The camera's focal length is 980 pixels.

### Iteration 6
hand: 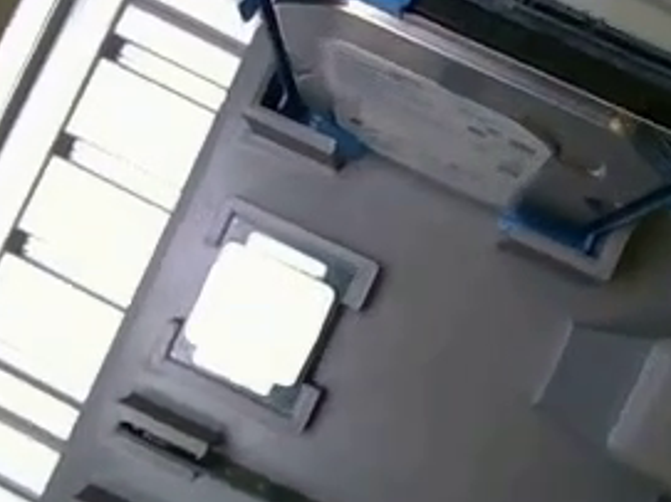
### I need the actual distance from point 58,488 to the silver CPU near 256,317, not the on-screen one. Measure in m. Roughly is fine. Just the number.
0.10

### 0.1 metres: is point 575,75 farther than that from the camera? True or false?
true


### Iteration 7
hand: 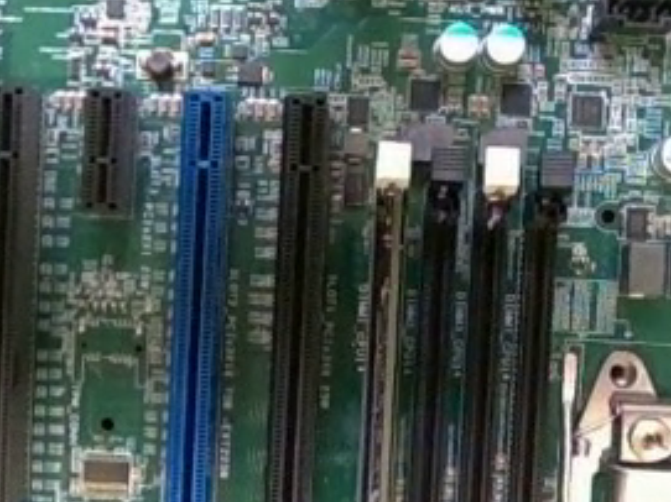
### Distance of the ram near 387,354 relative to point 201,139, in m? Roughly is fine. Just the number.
0.06

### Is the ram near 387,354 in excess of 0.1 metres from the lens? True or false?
true

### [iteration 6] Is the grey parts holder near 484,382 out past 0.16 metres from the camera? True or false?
true

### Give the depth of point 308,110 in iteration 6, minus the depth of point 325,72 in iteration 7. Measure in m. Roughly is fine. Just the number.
0.11

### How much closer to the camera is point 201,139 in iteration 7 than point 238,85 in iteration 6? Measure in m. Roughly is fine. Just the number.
0.15

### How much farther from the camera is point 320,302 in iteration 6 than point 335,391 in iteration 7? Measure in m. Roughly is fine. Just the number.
0.12

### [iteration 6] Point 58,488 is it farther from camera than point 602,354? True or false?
true

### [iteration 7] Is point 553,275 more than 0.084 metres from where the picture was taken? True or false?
true

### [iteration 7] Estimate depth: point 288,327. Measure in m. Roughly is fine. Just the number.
0.20

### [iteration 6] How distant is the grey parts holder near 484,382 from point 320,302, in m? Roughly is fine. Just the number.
0.06

